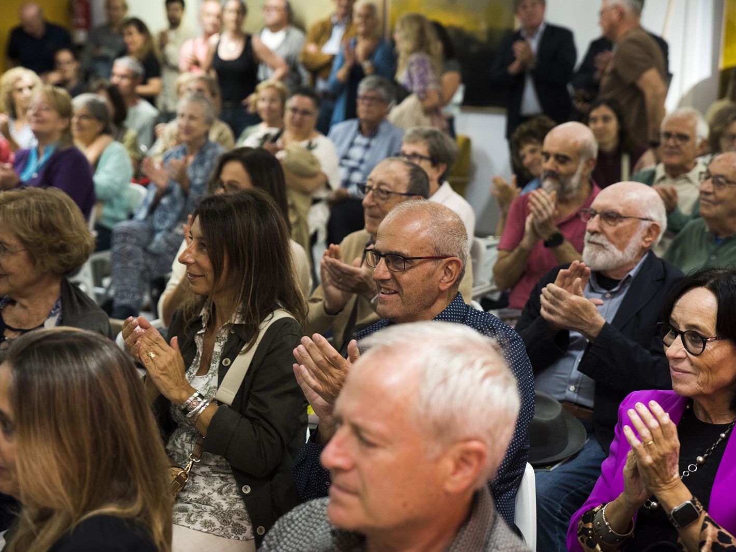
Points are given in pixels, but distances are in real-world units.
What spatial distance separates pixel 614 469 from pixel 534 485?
0.65ft

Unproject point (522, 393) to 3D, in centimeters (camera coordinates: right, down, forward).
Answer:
(39, 29, 212)

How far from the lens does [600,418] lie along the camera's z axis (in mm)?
2743

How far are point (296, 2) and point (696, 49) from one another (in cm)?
394

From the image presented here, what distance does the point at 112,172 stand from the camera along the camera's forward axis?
5.55 metres

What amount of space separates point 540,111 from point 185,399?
17.6 feet

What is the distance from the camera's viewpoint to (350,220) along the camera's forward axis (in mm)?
5038

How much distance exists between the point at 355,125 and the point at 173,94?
3529 mm

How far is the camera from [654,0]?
6.74 metres

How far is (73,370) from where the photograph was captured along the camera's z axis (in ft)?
4.87

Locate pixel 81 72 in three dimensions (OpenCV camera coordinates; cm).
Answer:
(-316, -225, 929)

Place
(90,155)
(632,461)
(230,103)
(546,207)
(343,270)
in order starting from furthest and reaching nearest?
(230,103)
(90,155)
(546,207)
(343,270)
(632,461)

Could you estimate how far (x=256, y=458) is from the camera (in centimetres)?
206

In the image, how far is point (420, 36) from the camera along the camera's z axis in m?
6.81

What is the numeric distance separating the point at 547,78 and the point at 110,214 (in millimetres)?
3513

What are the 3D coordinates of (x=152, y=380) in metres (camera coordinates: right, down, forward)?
(-0.57, 0.27, 2.21)

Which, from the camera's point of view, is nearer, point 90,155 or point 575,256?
point 575,256

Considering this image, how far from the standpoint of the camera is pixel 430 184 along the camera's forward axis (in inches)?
168

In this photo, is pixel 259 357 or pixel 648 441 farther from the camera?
pixel 259 357

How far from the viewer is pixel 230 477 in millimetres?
2163

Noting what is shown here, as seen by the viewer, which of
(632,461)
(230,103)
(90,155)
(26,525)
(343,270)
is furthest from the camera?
(230,103)

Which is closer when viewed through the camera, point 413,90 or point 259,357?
point 259,357

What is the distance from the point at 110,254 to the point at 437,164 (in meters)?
2.25
